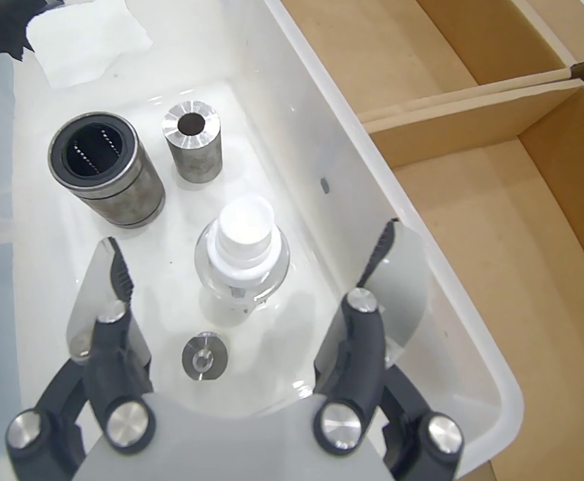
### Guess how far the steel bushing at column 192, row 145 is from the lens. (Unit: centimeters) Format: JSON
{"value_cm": 17.2}

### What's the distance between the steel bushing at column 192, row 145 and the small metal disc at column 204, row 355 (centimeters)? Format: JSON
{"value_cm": 12.6}

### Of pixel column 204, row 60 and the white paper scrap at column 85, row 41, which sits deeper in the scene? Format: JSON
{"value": "pixel column 204, row 60"}

